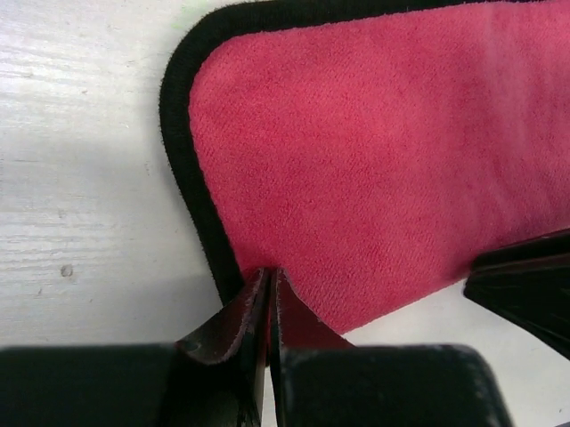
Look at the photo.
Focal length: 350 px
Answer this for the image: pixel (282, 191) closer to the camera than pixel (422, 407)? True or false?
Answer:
false
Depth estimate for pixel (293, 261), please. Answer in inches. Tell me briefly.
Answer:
6.0 in or so.
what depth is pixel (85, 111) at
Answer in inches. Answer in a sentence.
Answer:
Pixel (85, 111) sits about 4.6 in away.
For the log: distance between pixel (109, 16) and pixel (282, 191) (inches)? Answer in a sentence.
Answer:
It's about 3.4 in.
